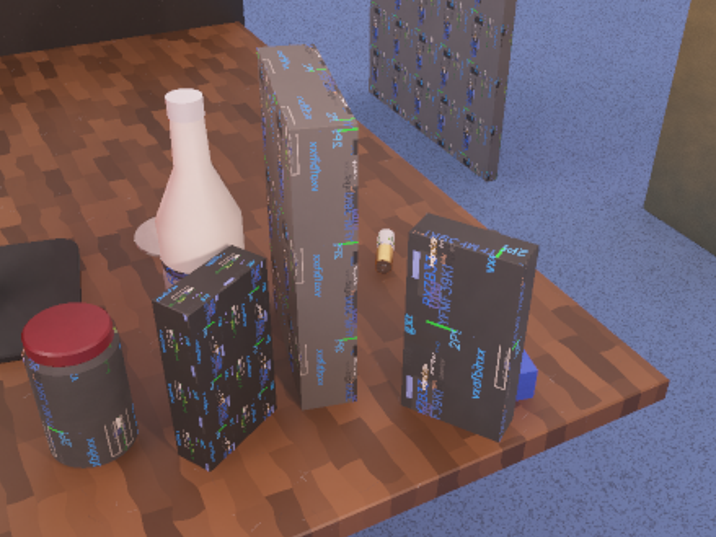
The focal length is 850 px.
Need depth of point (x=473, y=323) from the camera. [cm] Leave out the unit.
74.2
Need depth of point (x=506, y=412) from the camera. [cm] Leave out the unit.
78.9
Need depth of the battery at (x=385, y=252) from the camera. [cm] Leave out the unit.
103.2
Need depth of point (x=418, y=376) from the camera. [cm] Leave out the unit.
80.9
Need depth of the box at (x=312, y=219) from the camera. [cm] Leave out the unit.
71.8
